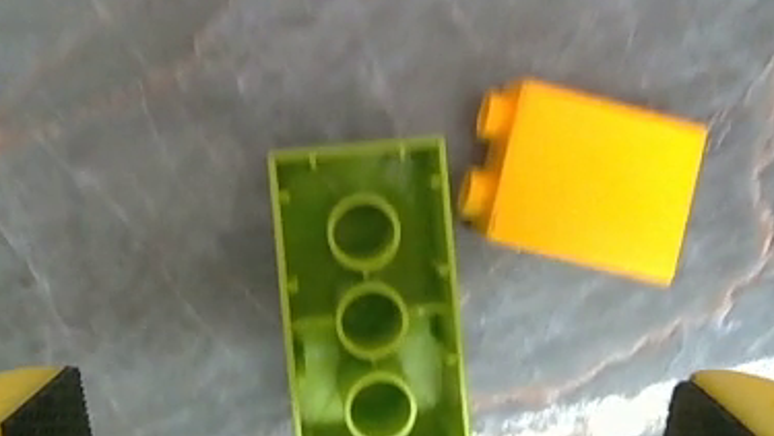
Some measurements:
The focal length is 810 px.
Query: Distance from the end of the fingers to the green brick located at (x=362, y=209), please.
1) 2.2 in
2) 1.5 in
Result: 1
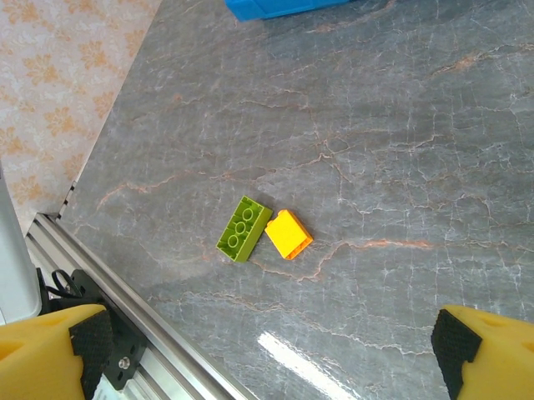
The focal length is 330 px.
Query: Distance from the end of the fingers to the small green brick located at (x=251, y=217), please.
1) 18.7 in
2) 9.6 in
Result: 2
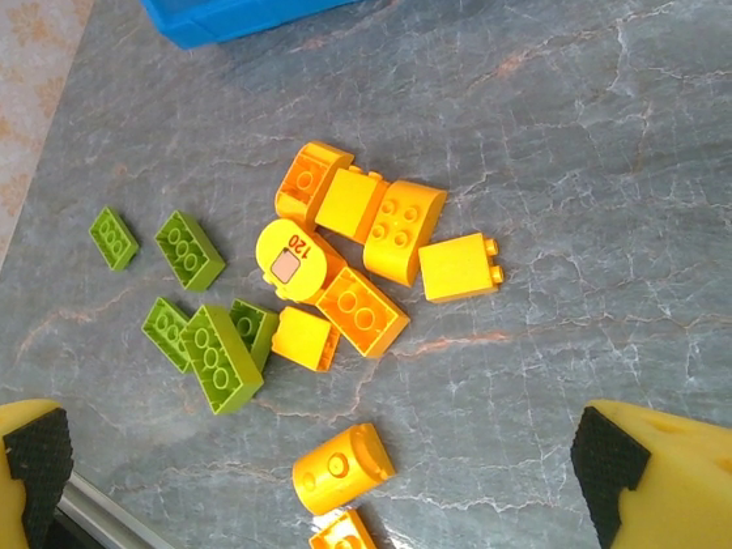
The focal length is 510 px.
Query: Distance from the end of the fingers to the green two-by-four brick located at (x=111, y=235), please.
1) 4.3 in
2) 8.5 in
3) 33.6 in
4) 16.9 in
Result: 4
